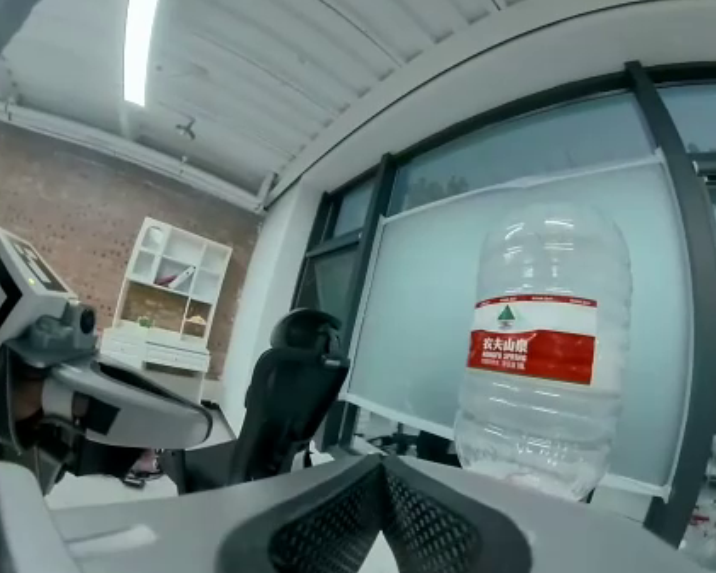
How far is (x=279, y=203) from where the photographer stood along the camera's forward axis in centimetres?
279.4

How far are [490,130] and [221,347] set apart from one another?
3.078 metres

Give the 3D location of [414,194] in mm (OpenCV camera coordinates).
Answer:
(352, -600, 1632)

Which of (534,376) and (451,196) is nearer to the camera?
(534,376)

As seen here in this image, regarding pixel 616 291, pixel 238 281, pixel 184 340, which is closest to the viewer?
pixel 616 291

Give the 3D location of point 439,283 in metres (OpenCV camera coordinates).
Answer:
(0.394, -0.023, 1.215)

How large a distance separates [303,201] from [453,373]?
2058mm

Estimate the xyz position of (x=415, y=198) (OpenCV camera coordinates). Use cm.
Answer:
(35.8, -57.0, 161.0)

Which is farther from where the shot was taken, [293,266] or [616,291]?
[293,266]

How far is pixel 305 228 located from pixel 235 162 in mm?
1226

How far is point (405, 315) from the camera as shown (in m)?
1.316

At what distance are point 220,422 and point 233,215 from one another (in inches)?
89.53

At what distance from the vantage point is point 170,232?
7.730ft

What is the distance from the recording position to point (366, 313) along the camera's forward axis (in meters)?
1.566

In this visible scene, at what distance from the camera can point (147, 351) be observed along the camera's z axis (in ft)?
6.028

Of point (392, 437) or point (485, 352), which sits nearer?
point (485, 352)

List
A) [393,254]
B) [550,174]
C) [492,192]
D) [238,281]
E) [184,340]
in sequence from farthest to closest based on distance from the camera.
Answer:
[238,281]
[184,340]
[393,254]
[492,192]
[550,174]

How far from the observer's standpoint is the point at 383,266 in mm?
1588

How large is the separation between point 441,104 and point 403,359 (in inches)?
58.50

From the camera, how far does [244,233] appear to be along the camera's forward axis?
2.967 meters

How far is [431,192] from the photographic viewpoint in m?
1.512

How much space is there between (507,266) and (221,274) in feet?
9.389

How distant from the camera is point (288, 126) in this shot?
212.4 centimetres
